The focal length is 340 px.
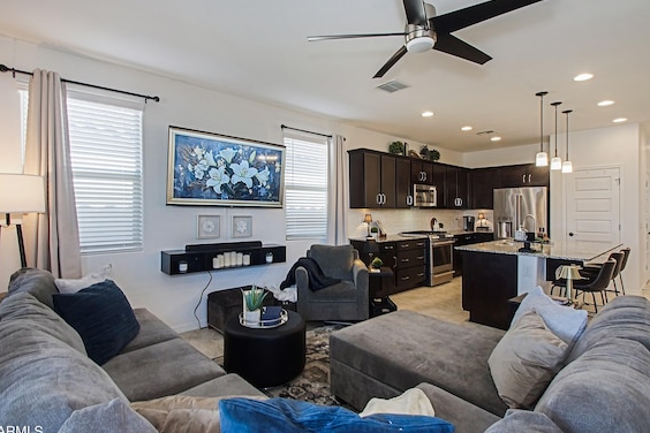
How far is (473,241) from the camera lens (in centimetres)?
741

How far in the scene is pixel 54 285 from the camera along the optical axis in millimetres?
2381

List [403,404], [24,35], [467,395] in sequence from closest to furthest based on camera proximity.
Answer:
1. [403,404]
2. [467,395]
3. [24,35]

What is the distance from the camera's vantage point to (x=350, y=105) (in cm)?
461

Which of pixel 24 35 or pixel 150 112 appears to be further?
pixel 150 112

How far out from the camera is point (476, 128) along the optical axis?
19.3 feet

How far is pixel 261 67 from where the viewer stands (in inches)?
134

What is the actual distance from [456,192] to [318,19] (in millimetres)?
5909

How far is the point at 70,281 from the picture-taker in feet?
8.20

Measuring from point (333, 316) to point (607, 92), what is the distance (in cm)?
422

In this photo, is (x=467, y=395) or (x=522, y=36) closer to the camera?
(x=467, y=395)

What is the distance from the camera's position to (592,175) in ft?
19.2

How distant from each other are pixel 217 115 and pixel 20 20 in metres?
1.87

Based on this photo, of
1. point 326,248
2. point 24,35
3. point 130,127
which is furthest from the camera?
point 326,248

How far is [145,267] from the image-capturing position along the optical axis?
145 inches

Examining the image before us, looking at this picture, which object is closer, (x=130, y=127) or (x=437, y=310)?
(x=130, y=127)

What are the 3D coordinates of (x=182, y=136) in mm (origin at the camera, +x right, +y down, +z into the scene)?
(-1576, -892, 3804)

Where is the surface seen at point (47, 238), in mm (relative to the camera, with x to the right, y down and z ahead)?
(-2404, 192, 3017)

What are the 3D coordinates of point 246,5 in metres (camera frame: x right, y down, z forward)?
(-0.55, -1.48, 2.37)

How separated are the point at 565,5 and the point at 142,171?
156 inches

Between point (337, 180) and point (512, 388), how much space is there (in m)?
4.09

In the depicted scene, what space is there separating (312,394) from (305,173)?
3.29 m

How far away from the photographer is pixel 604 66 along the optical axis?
130 inches
